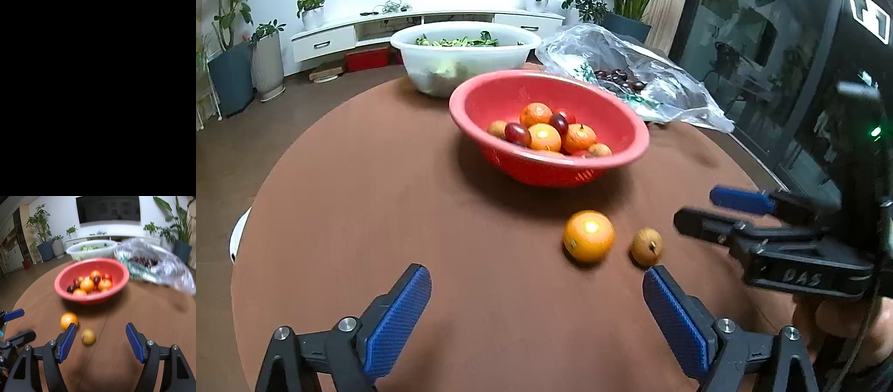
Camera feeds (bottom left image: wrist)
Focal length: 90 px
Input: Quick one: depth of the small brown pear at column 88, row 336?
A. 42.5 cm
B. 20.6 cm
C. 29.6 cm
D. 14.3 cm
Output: D
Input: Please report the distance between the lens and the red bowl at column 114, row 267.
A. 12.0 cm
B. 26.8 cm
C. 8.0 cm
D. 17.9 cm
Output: B
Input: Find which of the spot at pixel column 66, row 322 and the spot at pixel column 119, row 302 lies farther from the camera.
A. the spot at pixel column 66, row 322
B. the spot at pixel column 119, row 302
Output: B
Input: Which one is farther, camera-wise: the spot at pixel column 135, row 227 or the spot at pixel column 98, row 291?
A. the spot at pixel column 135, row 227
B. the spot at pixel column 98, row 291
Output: A
